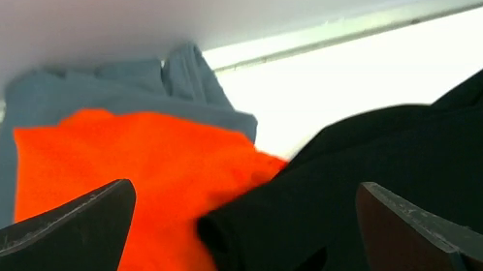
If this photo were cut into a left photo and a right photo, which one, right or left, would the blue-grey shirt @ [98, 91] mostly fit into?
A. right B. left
B. left
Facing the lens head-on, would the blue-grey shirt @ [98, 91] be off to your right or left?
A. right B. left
A. right
